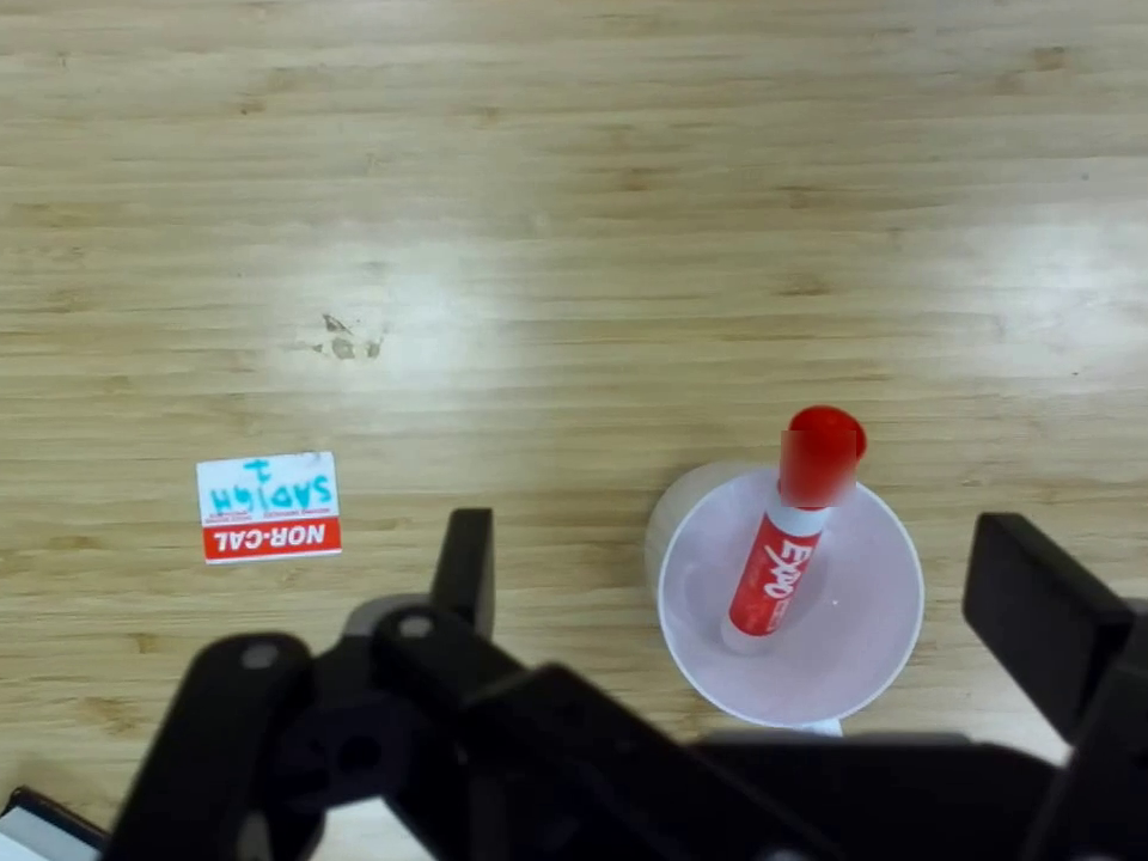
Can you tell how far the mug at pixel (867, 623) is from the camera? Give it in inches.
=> 10.2
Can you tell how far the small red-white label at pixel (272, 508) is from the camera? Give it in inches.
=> 12.9
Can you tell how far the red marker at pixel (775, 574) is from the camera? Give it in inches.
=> 9.7
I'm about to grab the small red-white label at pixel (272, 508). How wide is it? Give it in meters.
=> 0.051
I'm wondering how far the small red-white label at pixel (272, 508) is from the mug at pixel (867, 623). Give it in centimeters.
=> 21.2
